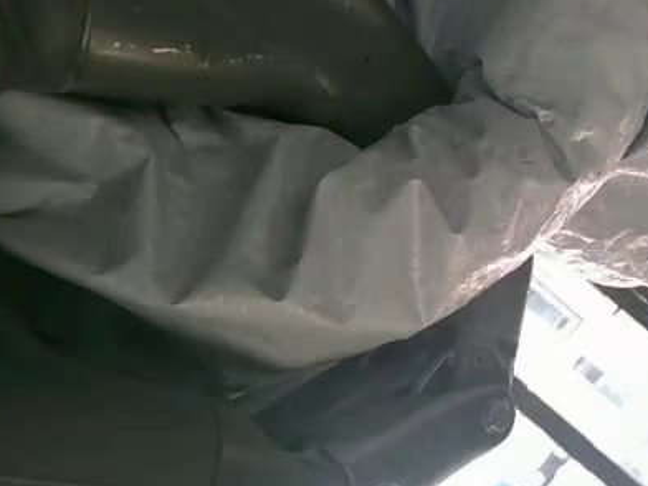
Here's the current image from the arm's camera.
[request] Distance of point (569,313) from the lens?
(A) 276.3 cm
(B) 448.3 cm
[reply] (A)
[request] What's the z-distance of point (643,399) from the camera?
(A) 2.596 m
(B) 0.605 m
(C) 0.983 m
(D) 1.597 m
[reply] (A)
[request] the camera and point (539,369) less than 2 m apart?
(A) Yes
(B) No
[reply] (B)
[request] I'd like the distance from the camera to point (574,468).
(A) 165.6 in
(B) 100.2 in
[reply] (B)
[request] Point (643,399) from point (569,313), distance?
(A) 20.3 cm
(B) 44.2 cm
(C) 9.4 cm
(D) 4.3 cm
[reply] (B)
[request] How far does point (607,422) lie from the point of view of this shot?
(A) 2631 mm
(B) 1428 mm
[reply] (A)
